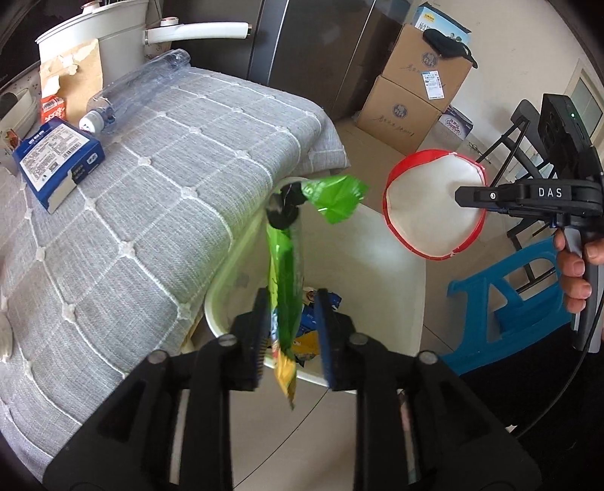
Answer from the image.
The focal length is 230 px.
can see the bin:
true
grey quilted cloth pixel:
column 150, row 196
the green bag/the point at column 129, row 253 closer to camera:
green bag
